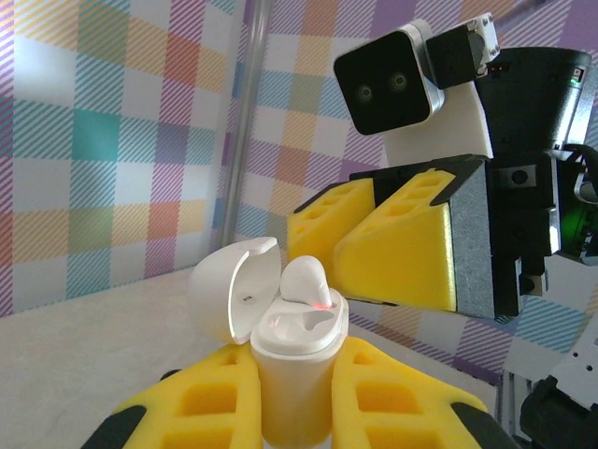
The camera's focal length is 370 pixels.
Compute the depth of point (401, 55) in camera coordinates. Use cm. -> about 15.6 centimetres
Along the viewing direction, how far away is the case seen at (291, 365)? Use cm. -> about 7.5 centimetres
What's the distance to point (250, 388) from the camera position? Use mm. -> about 67 millimetres
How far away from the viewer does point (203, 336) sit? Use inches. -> about 25.4 inches
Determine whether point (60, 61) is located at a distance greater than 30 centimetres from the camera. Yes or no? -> yes
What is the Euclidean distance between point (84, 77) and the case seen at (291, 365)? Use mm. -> about 703 millimetres
